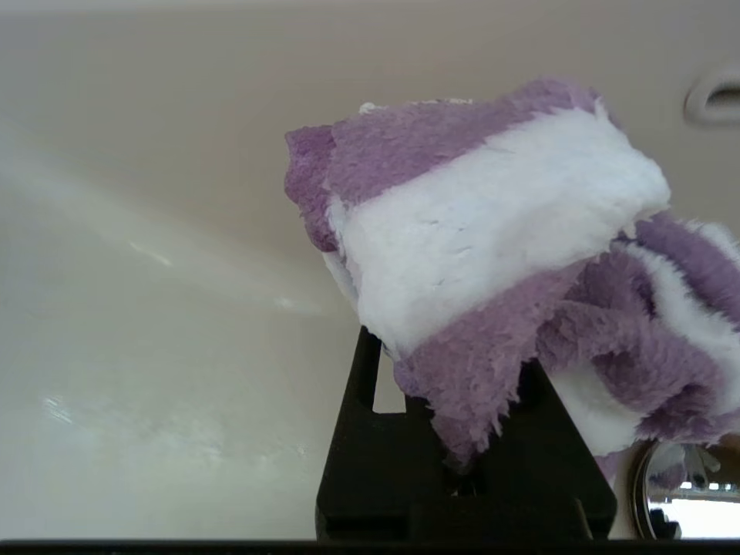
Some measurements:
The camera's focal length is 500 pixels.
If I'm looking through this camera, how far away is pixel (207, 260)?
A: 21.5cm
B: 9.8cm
A
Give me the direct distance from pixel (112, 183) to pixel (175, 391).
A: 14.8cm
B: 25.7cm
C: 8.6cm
C
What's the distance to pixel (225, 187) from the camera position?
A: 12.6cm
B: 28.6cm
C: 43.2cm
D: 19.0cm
D
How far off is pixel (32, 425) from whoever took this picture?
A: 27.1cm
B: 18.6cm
B
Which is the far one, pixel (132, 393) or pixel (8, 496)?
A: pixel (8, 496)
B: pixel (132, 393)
B
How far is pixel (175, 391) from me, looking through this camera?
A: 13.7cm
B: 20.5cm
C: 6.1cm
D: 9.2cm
B
